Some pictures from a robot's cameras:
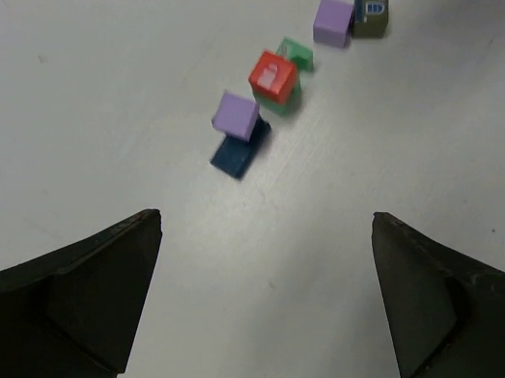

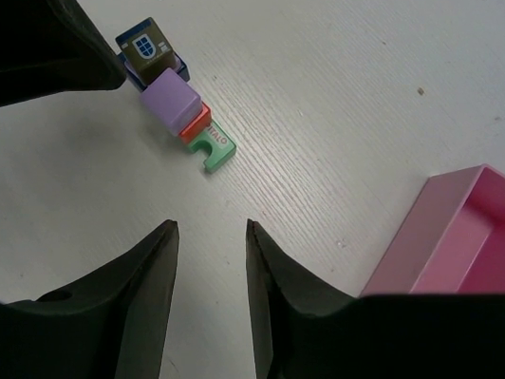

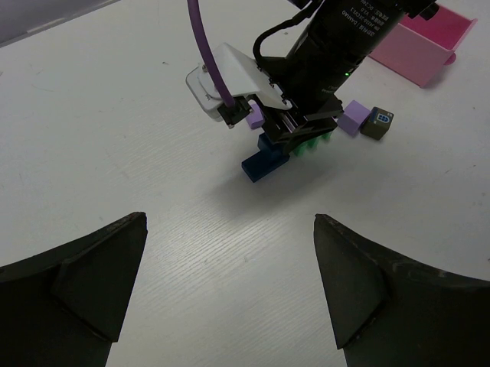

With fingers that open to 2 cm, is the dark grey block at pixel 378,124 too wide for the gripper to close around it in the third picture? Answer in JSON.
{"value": true}
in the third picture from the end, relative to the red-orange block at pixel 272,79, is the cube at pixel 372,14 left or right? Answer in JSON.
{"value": "right"}
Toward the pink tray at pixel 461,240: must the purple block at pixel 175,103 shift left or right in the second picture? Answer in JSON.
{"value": "right"}
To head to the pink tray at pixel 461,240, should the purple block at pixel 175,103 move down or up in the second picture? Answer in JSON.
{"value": "down"}
